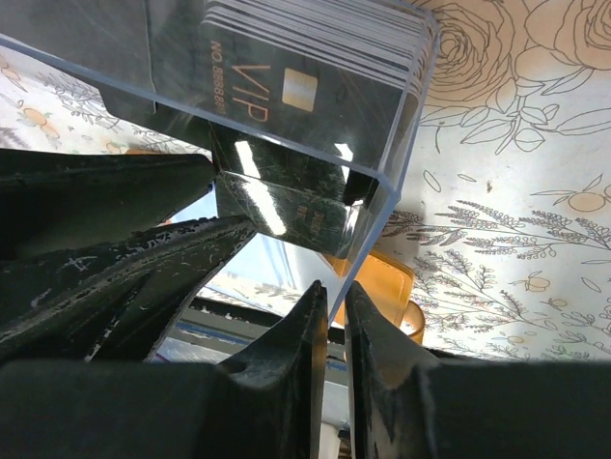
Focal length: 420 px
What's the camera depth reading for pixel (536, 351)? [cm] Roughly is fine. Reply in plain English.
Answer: The depth is 25 cm.
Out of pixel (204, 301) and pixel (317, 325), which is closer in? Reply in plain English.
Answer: Looks like pixel (317, 325).
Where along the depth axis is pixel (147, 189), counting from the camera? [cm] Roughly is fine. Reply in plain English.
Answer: It's roughly 13 cm from the lens.
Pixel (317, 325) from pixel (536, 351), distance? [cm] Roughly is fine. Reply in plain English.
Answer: ~21 cm
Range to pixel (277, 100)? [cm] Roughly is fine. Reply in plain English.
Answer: 10 cm from the camera.
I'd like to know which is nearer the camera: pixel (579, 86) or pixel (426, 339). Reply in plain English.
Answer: Pretty sure it's pixel (579, 86).
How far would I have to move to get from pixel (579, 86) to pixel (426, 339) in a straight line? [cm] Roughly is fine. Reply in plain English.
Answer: Around 21 cm, point to point.
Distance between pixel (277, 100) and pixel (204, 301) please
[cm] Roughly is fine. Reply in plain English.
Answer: It's about 33 cm.
